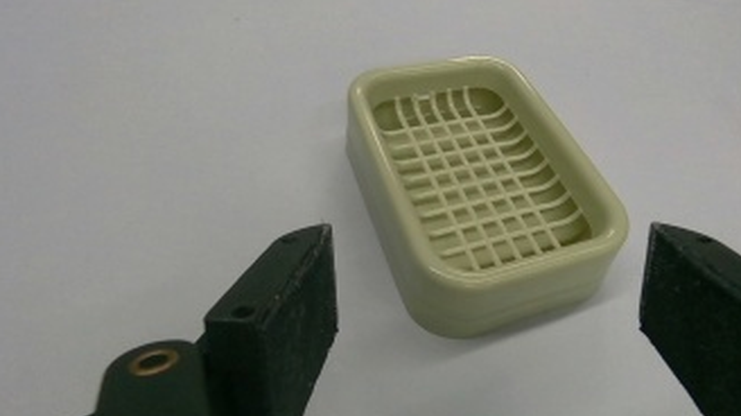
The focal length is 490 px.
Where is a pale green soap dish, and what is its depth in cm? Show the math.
Position in the image: (495, 211)
Edges: (372, 222), (579, 149)
Size in pixels = sqrt((579 - 372)^2 + (222 - 149)^2) = 219 px
Physical size ≈ 9.0 cm
Distance from the camera = focal length * physical size / size in pixels = 490 * 9.0 / 219 = 20.1 cm
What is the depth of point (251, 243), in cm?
19.8
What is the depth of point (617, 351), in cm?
18.5
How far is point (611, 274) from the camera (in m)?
0.21
